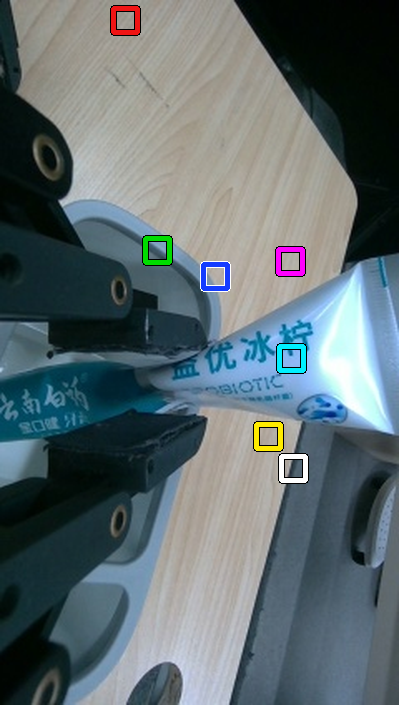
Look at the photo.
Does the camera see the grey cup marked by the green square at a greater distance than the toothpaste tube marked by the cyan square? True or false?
true
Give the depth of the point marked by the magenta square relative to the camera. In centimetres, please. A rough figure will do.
36
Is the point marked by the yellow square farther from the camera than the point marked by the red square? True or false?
true
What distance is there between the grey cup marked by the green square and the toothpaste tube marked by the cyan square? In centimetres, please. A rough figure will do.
8
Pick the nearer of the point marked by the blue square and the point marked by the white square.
point marked by the blue square
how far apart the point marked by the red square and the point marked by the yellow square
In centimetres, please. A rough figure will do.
34
